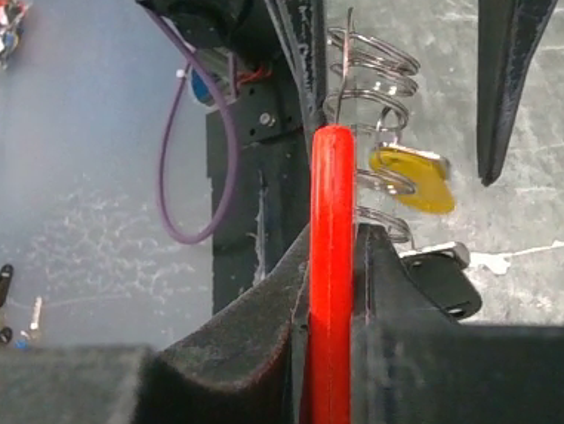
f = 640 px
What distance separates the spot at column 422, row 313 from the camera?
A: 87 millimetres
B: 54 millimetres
A
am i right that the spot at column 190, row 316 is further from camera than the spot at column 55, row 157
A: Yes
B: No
B
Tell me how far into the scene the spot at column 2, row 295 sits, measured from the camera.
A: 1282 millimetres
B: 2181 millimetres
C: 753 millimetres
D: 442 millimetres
C
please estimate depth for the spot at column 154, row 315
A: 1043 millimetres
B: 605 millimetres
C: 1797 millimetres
B
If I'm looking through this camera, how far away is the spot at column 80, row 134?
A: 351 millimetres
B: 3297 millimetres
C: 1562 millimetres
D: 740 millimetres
D
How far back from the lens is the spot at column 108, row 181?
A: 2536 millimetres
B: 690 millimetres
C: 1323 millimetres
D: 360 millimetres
B
